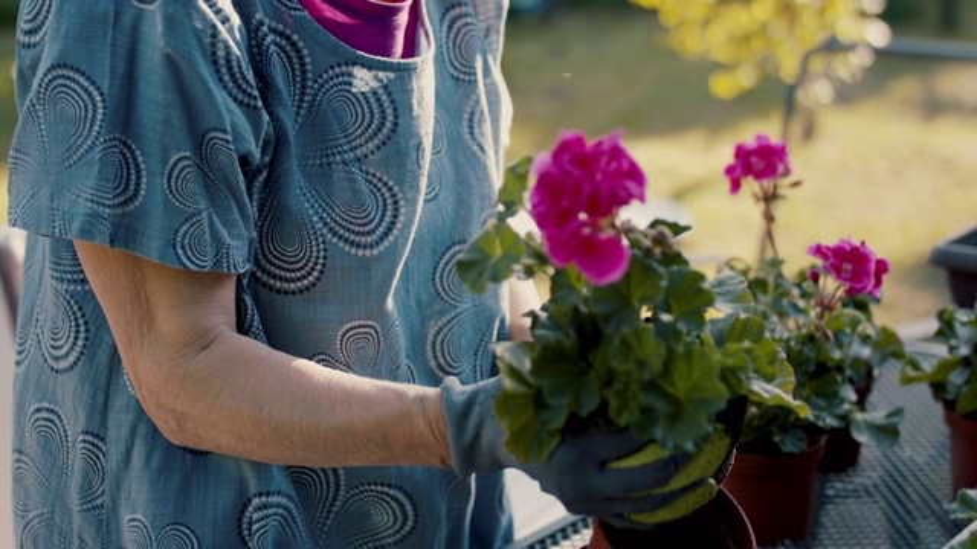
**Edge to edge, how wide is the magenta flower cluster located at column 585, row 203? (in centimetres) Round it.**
roughly 8 cm

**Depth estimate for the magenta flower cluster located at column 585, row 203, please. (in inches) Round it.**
roughly 59 in

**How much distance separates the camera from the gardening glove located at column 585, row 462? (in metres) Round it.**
roughly 1.56 m

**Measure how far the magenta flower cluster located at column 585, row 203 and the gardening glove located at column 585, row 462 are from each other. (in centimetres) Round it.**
roughly 20 cm

